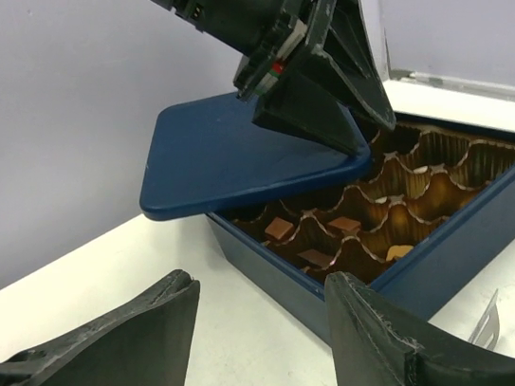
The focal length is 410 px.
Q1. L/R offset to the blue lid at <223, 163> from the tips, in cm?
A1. left by 3.4

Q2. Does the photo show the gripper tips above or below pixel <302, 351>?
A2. above

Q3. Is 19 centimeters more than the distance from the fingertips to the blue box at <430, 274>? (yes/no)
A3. yes

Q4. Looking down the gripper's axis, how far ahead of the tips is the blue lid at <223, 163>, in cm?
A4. 17.5

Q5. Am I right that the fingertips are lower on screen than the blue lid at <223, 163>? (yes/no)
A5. yes

